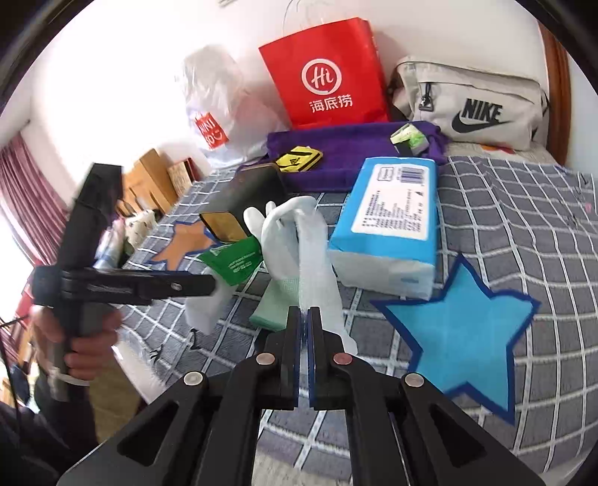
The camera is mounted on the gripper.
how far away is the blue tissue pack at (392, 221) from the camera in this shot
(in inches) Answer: 7.1
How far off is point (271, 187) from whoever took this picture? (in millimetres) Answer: 326
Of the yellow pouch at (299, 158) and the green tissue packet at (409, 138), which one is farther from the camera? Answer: yellow pouch
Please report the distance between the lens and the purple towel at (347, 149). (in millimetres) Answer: 415
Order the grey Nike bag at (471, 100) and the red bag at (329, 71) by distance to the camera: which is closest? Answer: grey Nike bag
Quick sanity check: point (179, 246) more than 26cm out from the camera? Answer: Yes.
